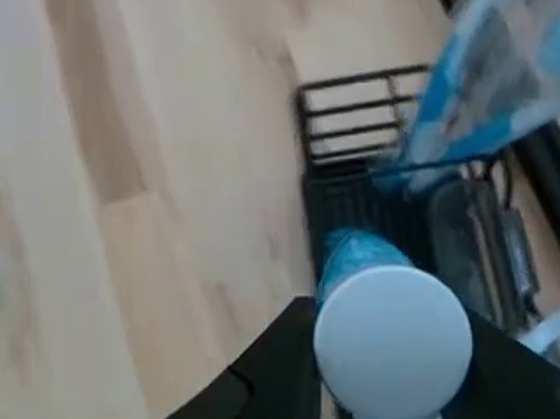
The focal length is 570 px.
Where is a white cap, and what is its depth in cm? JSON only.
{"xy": [391, 338], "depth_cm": 7.9}
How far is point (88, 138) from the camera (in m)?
0.32
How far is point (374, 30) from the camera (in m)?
0.34
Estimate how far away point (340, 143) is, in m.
0.32
